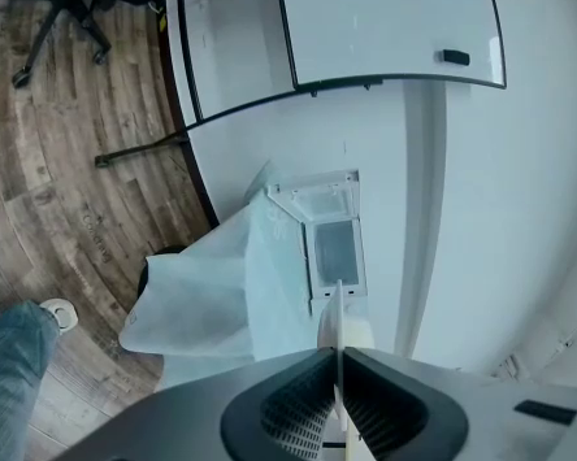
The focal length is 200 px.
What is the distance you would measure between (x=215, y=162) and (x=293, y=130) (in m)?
0.519

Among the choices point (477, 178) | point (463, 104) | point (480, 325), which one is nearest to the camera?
point (463, 104)

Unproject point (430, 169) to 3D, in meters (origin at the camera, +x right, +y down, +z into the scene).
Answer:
(0.806, -0.386, 0.938)

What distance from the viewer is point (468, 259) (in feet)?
3.110

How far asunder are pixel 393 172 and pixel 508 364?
339.5 cm

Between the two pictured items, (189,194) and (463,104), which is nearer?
(463,104)

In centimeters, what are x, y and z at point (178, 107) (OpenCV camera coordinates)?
(-70.7, -76.2, 111.4)

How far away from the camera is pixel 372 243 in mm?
1241

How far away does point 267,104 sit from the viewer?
100.5cm

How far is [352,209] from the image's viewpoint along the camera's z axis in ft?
2.325

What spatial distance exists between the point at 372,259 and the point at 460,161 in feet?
2.781

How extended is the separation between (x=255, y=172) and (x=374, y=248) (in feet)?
3.029

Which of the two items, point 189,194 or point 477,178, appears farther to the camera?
point 189,194

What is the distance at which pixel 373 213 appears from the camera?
45.20 inches

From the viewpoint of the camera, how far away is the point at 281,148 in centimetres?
110.2

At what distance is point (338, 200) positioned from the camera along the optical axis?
62.7 centimetres

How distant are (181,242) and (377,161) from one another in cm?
122.0

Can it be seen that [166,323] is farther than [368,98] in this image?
No

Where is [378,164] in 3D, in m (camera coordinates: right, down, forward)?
(0.493, -0.390, 1.014)

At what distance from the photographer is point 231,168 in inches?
47.80

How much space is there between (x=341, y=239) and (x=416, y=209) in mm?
637

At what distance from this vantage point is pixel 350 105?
91.7cm

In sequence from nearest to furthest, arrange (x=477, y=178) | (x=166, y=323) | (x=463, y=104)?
1. (x=166, y=323)
2. (x=463, y=104)
3. (x=477, y=178)
